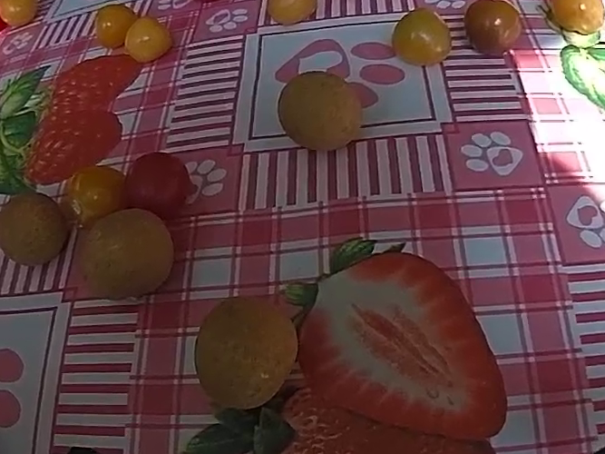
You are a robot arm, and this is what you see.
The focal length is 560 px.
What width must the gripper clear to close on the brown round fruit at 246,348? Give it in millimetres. Around 25 mm
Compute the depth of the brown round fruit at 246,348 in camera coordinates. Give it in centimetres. Around 13.2 cm
